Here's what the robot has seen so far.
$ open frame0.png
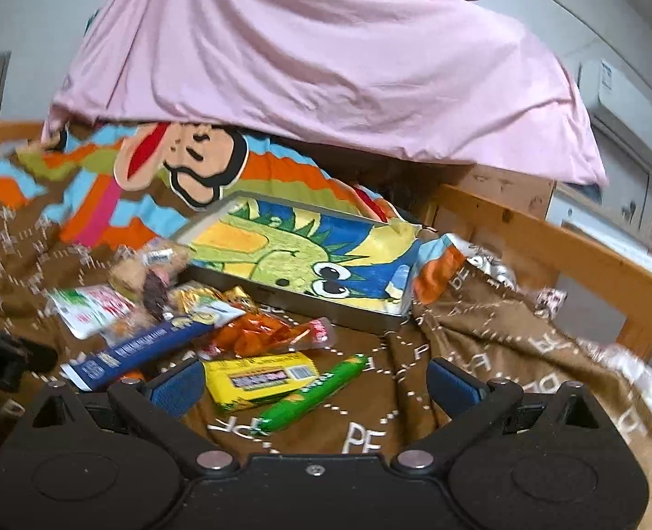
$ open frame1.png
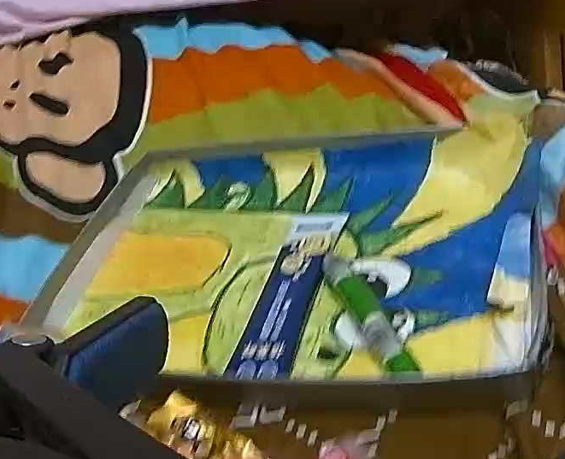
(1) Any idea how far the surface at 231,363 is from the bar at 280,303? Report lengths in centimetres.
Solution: About 5.5 centimeters apart.
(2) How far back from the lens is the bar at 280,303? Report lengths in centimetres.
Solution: Roughly 42.1 centimeters.
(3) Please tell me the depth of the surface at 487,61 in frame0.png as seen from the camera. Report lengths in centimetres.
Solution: The camera is 64.7 centimeters from the surface at 487,61 in frame0.png.
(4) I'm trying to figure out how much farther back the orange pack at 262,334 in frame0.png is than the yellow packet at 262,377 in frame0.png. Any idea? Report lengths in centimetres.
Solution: The gap is 4.6 centimeters.
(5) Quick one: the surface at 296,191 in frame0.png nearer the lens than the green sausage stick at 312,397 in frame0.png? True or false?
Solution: False.
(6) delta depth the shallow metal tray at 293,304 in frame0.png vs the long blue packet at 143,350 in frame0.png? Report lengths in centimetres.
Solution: Close to 17.2 centimeters.
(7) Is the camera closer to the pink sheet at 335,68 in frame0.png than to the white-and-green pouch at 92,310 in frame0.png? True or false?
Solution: False.
